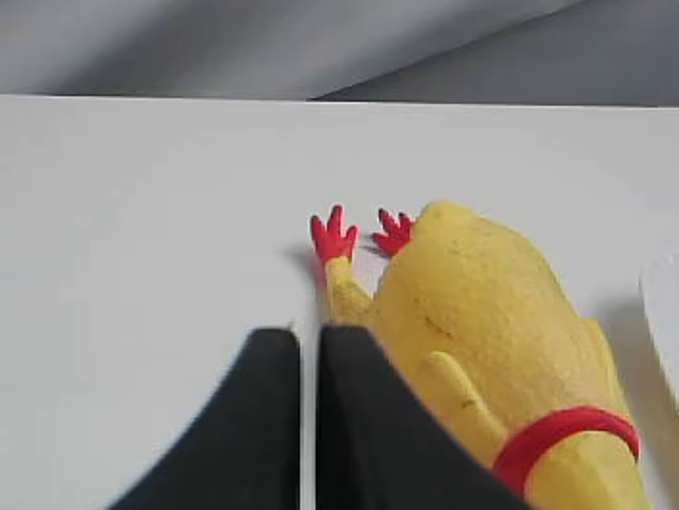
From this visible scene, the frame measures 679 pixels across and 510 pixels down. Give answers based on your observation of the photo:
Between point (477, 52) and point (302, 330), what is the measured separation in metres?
0.463

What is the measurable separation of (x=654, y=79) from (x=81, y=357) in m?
0.632

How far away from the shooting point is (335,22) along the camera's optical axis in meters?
0.803

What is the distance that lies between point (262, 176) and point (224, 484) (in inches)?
19.54

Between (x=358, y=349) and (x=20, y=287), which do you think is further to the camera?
(x=20, y=287)

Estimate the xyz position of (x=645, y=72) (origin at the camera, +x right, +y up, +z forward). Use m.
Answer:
(0.277, 0.166, 0.863)

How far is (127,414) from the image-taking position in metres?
0.397

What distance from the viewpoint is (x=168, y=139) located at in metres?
0.608

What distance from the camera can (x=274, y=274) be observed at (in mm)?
484

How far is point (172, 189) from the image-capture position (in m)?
0.554

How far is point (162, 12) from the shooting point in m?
0.782

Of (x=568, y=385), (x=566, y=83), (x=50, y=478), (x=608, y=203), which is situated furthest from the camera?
(x=566, y=83)

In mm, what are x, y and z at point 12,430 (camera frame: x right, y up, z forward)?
(-133, -71, 389)

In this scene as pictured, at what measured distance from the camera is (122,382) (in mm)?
414

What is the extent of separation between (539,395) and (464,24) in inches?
22.62

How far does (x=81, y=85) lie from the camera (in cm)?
80.7

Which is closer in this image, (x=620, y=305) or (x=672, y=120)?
(x=620, y=305)

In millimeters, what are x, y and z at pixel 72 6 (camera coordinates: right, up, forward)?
(-223, 207, 771)

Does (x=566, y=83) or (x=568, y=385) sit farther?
(x=566, y=83)

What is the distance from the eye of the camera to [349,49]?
0.817 metres

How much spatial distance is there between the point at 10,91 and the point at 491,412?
631 millimetres

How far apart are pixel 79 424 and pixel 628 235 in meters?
0.306

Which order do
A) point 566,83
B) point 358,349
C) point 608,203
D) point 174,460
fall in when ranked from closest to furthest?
point 174,460
point 358,349
point 608,203
point 566,83
